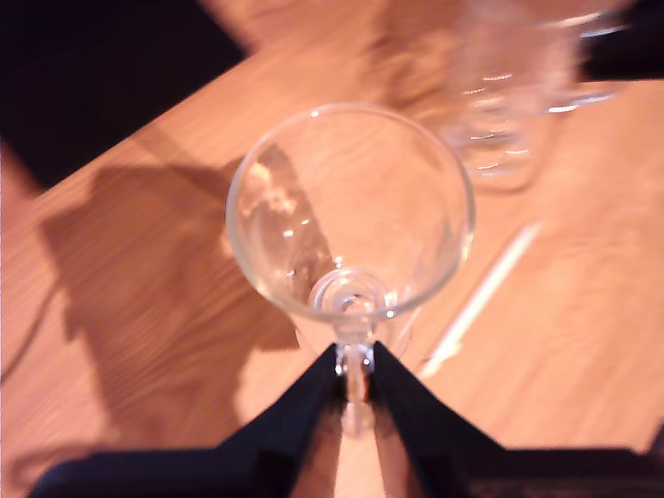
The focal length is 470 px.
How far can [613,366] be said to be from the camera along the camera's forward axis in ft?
1.157

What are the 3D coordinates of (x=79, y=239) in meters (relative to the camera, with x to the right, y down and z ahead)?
(-0.175, -0.013, 0.312)

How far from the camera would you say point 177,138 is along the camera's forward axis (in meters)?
0.340

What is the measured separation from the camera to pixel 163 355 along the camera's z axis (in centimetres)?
30.2

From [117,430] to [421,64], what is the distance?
1.145 feet

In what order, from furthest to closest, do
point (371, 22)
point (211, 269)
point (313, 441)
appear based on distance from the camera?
1. point (371, 22)
2. point (211, 269)
3. point (313, 441)

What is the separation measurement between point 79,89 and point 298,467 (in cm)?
34.7

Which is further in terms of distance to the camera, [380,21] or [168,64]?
[380,21]

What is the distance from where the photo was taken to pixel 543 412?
0.335m

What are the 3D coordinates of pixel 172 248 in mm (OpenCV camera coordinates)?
(-117, -7, 320)

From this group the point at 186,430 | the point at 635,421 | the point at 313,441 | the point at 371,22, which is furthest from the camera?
the point at 371,22

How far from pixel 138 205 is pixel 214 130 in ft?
0.255

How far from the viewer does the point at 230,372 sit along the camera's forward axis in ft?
1.006

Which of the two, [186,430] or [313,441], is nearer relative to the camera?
[313,441]

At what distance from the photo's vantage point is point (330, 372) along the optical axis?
110 mm

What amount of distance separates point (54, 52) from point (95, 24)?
0.036 meters

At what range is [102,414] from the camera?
0.946 ft

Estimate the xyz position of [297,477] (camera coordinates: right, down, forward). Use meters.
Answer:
(-0.007, 0.035, 0.075)

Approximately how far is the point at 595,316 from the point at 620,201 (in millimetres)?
103

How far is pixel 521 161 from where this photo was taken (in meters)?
0.383

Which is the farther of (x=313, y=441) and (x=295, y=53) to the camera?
(x=295, y=53)

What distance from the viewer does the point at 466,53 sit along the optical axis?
1.313 ft

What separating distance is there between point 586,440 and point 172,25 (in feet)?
1.409
